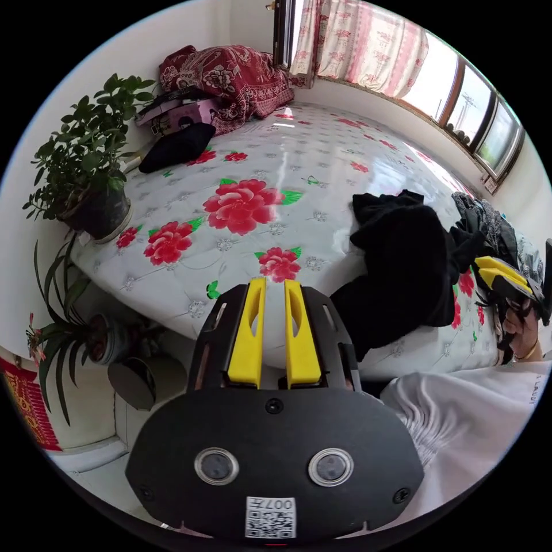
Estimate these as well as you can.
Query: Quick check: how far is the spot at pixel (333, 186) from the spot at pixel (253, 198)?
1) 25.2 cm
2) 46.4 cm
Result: 1) 25.2 cm
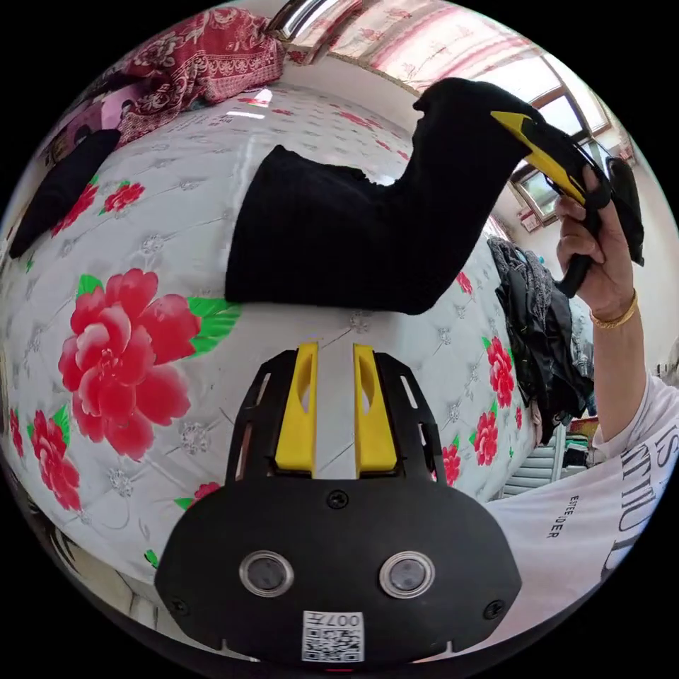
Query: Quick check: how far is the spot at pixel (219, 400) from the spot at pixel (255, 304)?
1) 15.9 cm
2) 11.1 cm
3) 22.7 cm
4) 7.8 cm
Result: 2) 11.1 cm
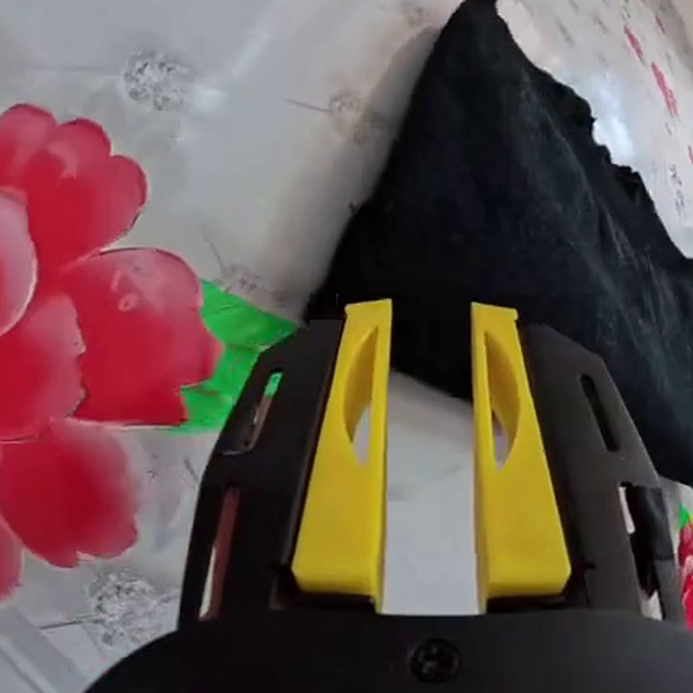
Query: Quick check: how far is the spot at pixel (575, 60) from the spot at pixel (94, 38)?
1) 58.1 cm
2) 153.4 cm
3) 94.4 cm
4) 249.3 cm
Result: 1) 58.1 cm
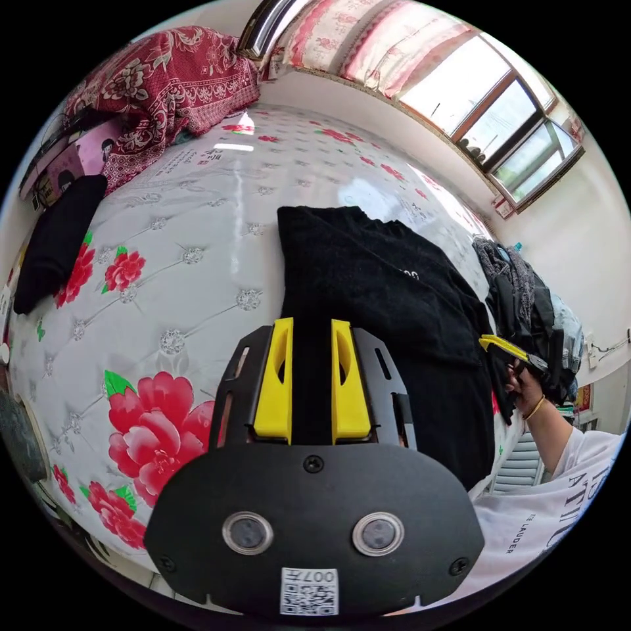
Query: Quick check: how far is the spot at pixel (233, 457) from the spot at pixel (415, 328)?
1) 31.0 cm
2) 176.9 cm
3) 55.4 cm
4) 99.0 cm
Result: 1) 31.0 cm
